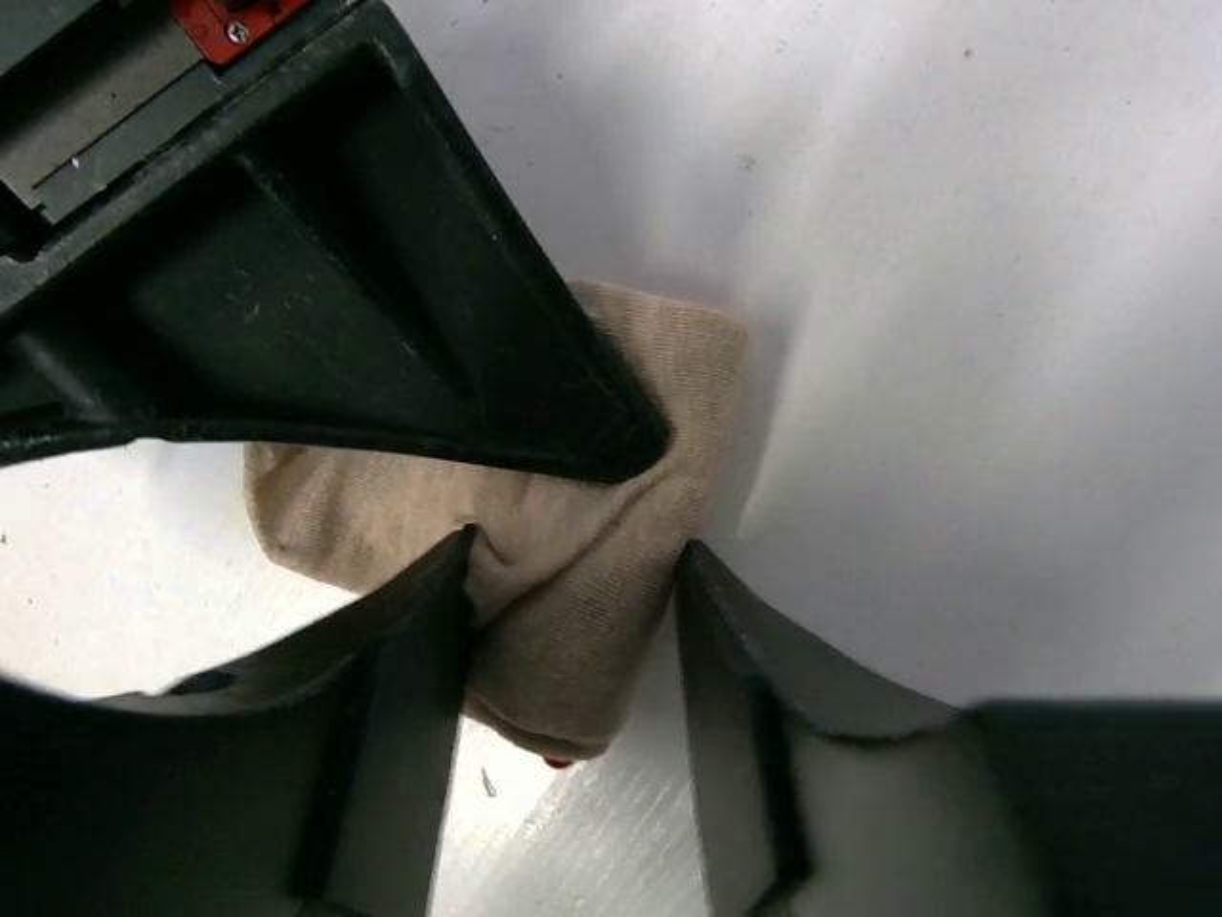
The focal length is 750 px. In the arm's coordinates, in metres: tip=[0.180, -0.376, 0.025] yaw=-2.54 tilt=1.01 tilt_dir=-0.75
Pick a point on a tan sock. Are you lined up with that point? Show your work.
Tan sock: at (575, 575)
Spot straight below the gripper: (578, 552)
Error right in the picture: about 0.003 m
Error up in the picture: about -0.004 m
Picture right, in the arm's axes = (cos(yaw), sin(yaw)) = (cos(-2.54), sin(-2.54)) = (-0.824, -0.566)
Picture up, in the arm's axes = (-sin(yaw), cos(yaw)) = (0.566, -0.824)
Move = error right * picture right + error up * picture up = 0.003 * (-0.824, -0.566) + (-0.004) * (0.566, -0.824) = (-0.005, 0.002) m
Target = tip + move = (0.180, -0.376) + (-0.005, 0.002) = (0.175, -0.374) m
Distance to move = sqrt((-0.005)^2 + 0.002^2) = 0.005 m
Lined up (within 0.02 m)? 0.005 < 0.02, so yes
